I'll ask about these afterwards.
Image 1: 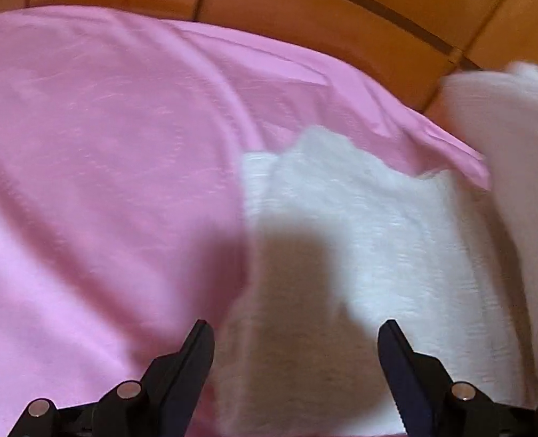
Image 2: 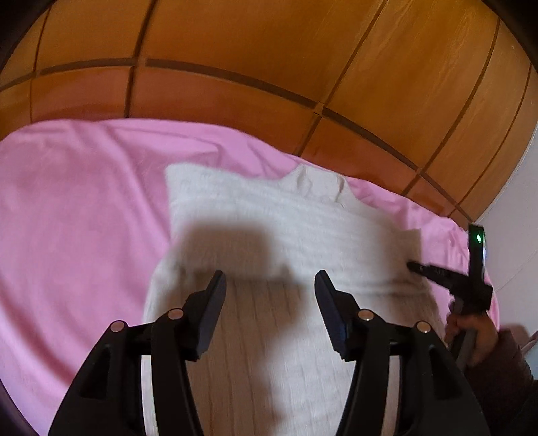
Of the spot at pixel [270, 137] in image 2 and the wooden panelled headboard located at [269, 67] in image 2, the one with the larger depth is the spot at pixel [270, 137] in image 2.
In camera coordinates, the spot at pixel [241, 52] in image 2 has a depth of 254 mm.
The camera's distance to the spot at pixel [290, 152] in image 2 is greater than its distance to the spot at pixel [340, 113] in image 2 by 60 mm.
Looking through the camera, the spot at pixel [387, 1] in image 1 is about 345 mm away.
